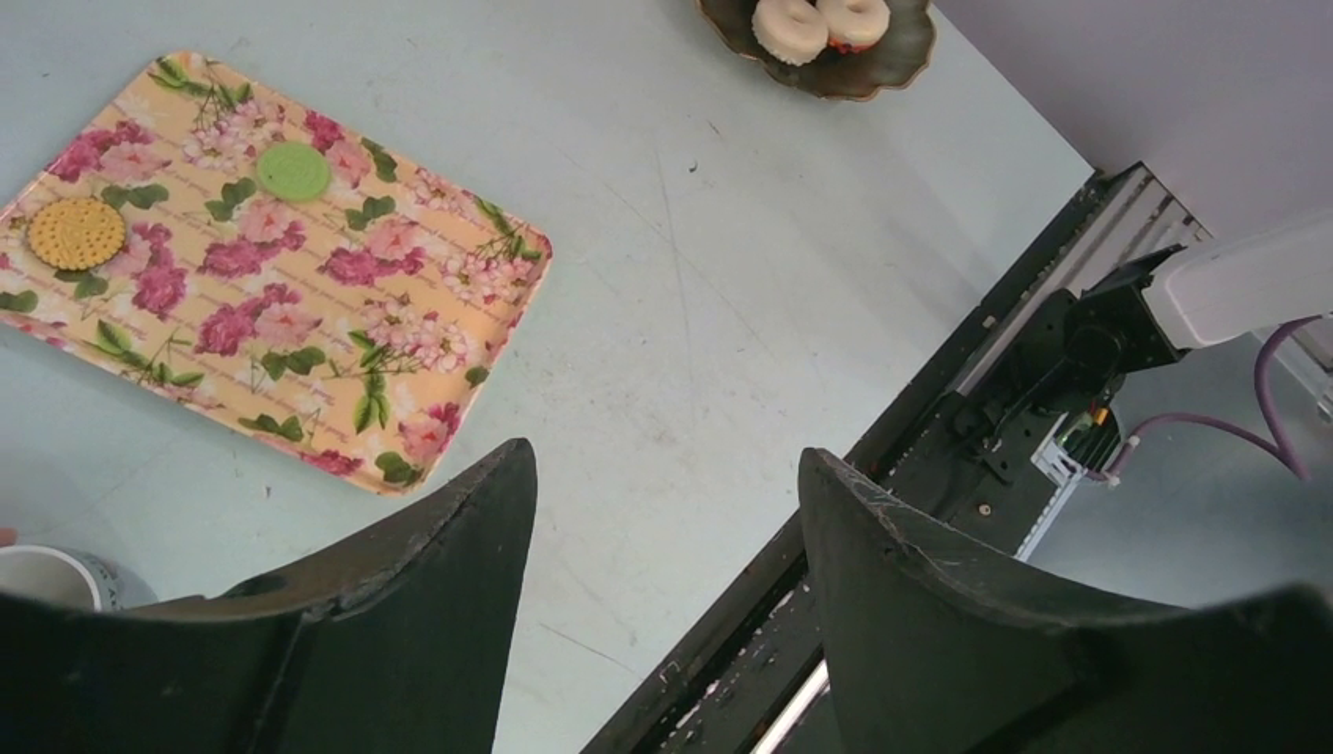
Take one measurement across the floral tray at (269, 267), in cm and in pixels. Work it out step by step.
Real span ≈ 29.7 cm
Opposite edges: (51, 162), (483, 384)
Span in the image = √((483 - 51)² + (384 - 162)²) = 486 px
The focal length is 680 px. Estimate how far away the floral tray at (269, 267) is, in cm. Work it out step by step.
Distance = focal length · real span / span in the image = 680 · 29.7 / 486 = 41.6 cm
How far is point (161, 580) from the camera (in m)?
0.381
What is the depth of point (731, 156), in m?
0.577
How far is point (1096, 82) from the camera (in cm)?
69.4
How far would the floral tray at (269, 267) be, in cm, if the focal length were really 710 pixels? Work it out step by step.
Distance = focal length · real span / span in the image = 710 · 29.7 / 486 = 43.4 cm
